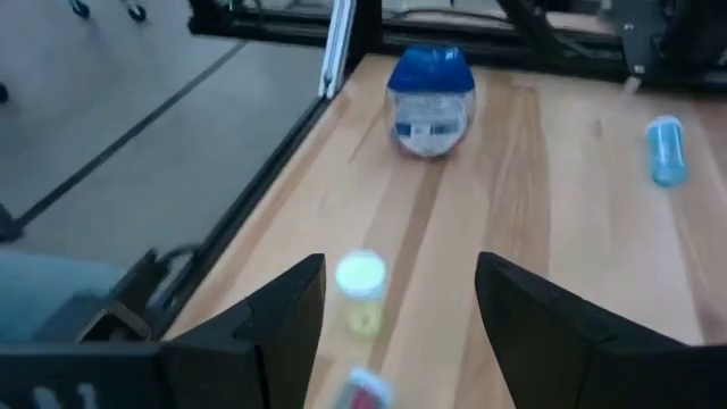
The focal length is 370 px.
Of the teal vial at 665,148 and the point at 46,180, the one with the larger depth is the point at 46,180.
The depth of the blue-capped jar at 427,97 is 29.2 centimeters.
The blue-capped jar at 427,97 and the teal vial at 665,148 are 20.7 centimeters apart.
How much farther the point at 22,238 is than the upright yellow-green bottle at 360,290 from the camera: 118.2 centimeters.
